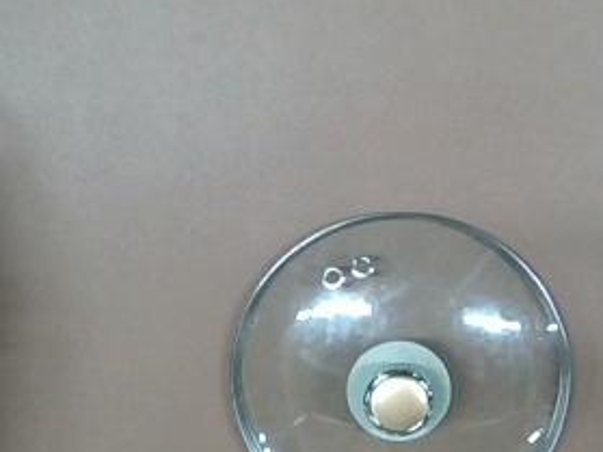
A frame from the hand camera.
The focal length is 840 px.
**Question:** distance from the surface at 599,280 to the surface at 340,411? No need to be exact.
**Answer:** 21 cm

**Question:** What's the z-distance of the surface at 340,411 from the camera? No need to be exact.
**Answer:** 60 cm

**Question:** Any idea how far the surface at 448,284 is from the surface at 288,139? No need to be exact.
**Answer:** 15 cm

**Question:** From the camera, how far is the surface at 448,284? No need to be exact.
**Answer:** 59 cm

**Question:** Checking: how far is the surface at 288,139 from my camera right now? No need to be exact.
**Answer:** 59 cm

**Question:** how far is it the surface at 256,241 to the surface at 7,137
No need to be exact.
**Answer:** 19 cm

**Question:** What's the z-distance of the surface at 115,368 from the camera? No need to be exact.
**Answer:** 61 cm

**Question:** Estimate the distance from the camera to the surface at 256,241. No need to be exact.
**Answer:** 60 cm

